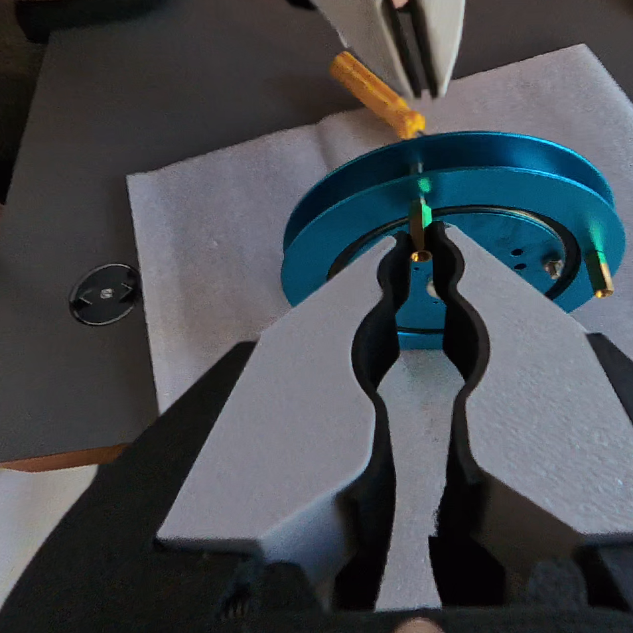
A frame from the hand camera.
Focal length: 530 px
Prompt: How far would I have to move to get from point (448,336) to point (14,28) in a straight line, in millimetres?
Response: Roughly 824 millimetres

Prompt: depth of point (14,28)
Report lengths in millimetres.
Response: Roughly 736 millimetres

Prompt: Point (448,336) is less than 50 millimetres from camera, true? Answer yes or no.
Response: No

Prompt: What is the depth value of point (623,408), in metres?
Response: Roughly 0.074 metres

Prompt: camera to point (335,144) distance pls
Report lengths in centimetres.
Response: Roughly 30.1 centimetres

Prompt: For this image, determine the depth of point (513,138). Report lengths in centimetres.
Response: Roughly 13.7 centimetres

